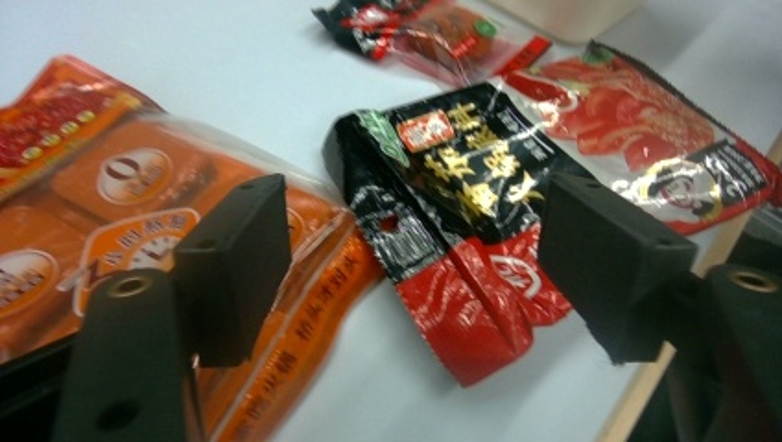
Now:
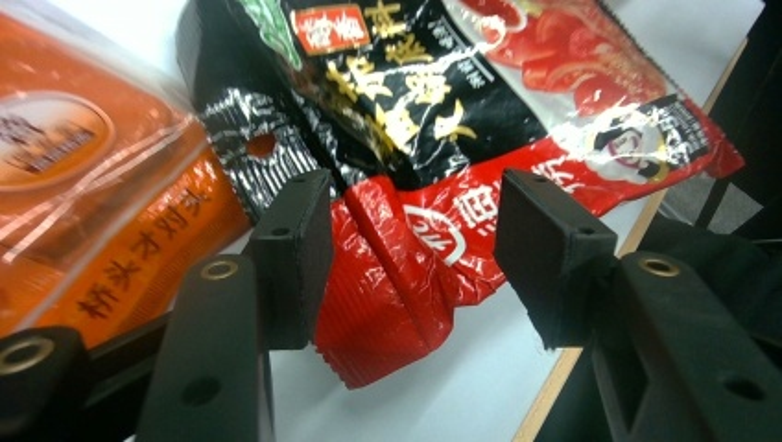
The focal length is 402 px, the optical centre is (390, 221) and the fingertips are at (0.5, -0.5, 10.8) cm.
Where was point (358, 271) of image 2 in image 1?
[463, 305]
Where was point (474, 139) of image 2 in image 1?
[543, 199]
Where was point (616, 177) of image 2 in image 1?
[670, 218]
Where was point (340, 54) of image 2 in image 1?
[433, 148]
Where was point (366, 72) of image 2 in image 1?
[453, 158]
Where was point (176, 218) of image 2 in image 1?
[340, 275]
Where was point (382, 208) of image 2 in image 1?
[475, 259]
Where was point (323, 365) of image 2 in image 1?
[444, 370]
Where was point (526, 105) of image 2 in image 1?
[583, 168]
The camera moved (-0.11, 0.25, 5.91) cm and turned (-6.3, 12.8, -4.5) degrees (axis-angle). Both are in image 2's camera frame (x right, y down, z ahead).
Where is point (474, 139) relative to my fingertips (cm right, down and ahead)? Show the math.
In image 1: (543, 199)
Lens distortion: small
Without the rotation = (543, 199) rotated by (6.3, -12.8, 4.5) degrees = (451, 165)
Parallax in y = 165 − 139 = 26 px
Pixels from centre = 165 − 221 = -56 px
Depth = (focal length × move down − pixels from centre × move ahead) ÷ parallax = (402 × 0.25 − (-56) × 5.91) ÷ 26 = (100.5 − (-330.96)) ÷ 26 = 431.46 ÷ 26 = 16.6 cm
Right of the camera = (x − centre x) × depth ÷ focal length = (474 − 390) × 16.6 ÷ 402 = 3.5 cm
Down from the camera = (y − centre y) × depth ÷ focal length = (139 − 221) × 16.6 ÷ 402 = -3.4 cm
From the fingertips = (right, down, depth) − fingertips = (3.5, -3.4, 16.6) − (0.5, -0.5, 10.8) = (3.0, -2.9, 5.8) cm
Would closing now pinch that exact spot? no
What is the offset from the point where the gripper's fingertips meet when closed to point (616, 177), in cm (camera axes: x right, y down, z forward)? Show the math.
In image 1: (670, 218)
Lens distortion: small
Without the rotation = (670, 218) rotated by (6.3, -12.8, 4.5) degrees = (555, 193)
Parallax in x = 555 − 616 = -61 px
Pixels from centre = 555 − 390 = 165 px
Depth = (focal length × move right − pixels from centre × move ahead) ÷ parallax = (402 × (-0.11) − 165 × 5.91) ÷ (-61) = (-44.22 − 975.15) ÷ (-61) = -1019.37 ÷ (-61) = 16.7 cm
Right of the camera = (x − centre x) × depth ÷ focal length = (616 − 390) × 16.7 ÷ 402 = 9.4 cm
Down from the camera = (y − centre y) × depth ÷ focal length = (177 − 221) × 16.7 ÷ 402 = -1.8 cm
From the fingertips = (right, down, depth) − fingertips = (9.4, -1.8, 16.7) − (0.5, -0.5, 10.8) = (8.9, -1.3, 5.9) cm
Would closing now pinch that exact spot? no
